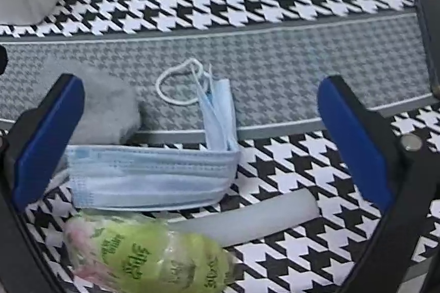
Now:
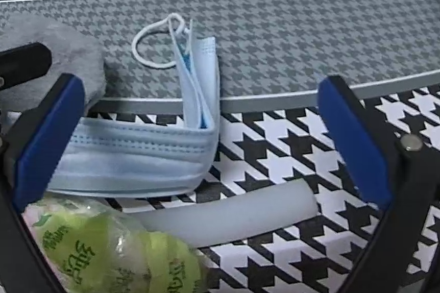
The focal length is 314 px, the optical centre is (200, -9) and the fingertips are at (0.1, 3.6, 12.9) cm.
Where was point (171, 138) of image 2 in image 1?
[198, 159]
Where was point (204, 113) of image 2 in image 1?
[227, 139]
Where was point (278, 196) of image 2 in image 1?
[287, 202]
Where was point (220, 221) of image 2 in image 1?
[241, 224]
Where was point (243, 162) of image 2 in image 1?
[256, 178]
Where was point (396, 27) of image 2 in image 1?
[381, 63]
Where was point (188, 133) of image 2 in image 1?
[212, 155]
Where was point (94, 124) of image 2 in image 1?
[131, 151]
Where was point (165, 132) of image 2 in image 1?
[192, 154]
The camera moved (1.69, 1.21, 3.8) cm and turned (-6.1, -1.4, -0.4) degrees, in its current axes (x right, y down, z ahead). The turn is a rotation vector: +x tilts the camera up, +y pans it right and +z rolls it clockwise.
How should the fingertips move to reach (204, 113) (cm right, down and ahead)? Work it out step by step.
Match in image 1: (227, 139)
Lens distortion: too large to triangulate
Estimated depth ≈ 12.3 cm
Right of the camera ≈ 0.2 cm
Down from the camera ≈ 5.1 cm
Offset = (right, down, depth) - fingertips = (0.2, 5.1, 12.3) - (0.1, 3.6, 12.9) = (0.1, 1.5, -0.6) cm
Would the fingertips close on that exact spot? maybe
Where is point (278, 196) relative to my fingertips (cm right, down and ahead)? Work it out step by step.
Match in image 1: (287, 202)
Lens distortion: too large to triangulate
Estimated depth ≈ 11.5 cm
Right of the camera ≈ 3.5 cm
Down from the camera ≈ 9.2 cm
Offset = (right, down, depth) - fingertips = (3.5, 9.2, 11.5) - (0.1, 3.6, 12.9) = (3.4, 5.6, -1.4) cm
Would the fingertips close on that exact spot? no
